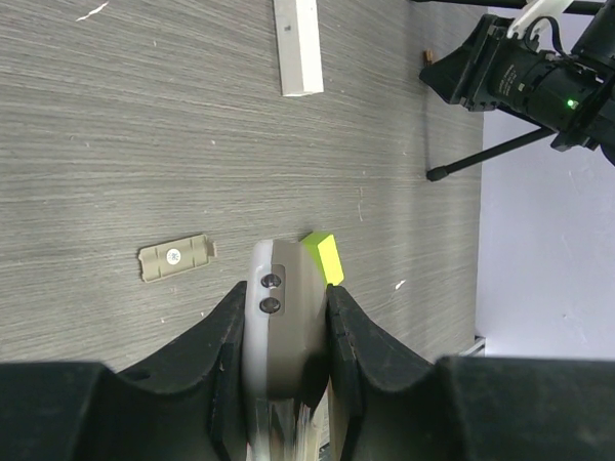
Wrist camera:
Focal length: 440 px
pixel column 408, row 123 depth (millimetres):
571
pixel column 486, row 44 z-depth (millimetres):
479
pixel column 394, row 277 to pixel column 612, row 31 straight line (millimetres):
332
z offset pixel column 612, row 31 from pixel column 124, row 240 (millimetres):
121
pixel column 2, row 39 observed depth (millimetres):
228
pixel column 394, row 277 camera depth (millimetres):
565
pixel column 261, row 284 z distance from camera (millimetres):
113
spatial distance pixel column 124, row 240 to pixel column 2, row 39 (millimetres):
129
